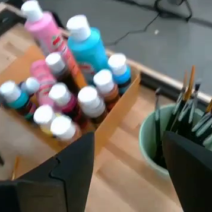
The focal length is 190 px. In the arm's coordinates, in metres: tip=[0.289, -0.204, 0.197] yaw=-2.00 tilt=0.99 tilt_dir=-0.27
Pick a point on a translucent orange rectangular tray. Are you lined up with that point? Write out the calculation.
Translucent orange rectangular tray: at (119, 105)
Going straight down, the gripper lands at: (154, 199)
Error right in the image ≈ -0.037 m
Error up in the image ≈ 0.126 m
Image right, in the arm's axes = (cos(yaw), sin(yaw)) = (cos(-2.00), sin(-2.00)) = (-0.416, -0.909)
Image up, in the arm's axes = (-sin(yaw), cos(yaw)) = (0.909, -0.416)
Move = error right * image right + error up * image up = -0.037 * (-0.416, -0.909) + 0.126 * (0.909, -0.416) = (0.130, -0.019) m
New position = tip + move = (0.289, -0.204) + (0.130, -0.019) = (0.419, -0.223) m
Length of the move = sqrt(0.130^2 + (-0.019)^2) = 0.131 m
Lined up (within 0.02 m)? 0.131 >= 0.02, so no
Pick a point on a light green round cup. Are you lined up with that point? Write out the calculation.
Light green round cup: at (147, 136)
Going straight down, the gripper lands at: (154, 199)
Error right in the image ≈ 0.003 m
Error up in the image ≈ 0.055 m
Image right, in the arm's axes = (cos(yaw), sin(yaw)) = (cos(-2.00), sin(-2.00)) = (-0.416, -0.909)
Image up, in the arm's axes = (-sin(yaw), cos(yaw)) = (0.909, -0.416)
Move = error right * image right + error up * image up = 0.003 * (-0.416, -0.909) + 0.055 * (0.909, -0.416) = (0.049, -0.026) m
New position = tip + move = (0.289, -0.204) + (0.049, -0.026) = (0.338, -0.230) m
Length of the move = sqrt(0.049^2 + (-0.026)^2) = 0.055 m
Lined up (within 0.02 m)? 0.055 >= 0.02, so no
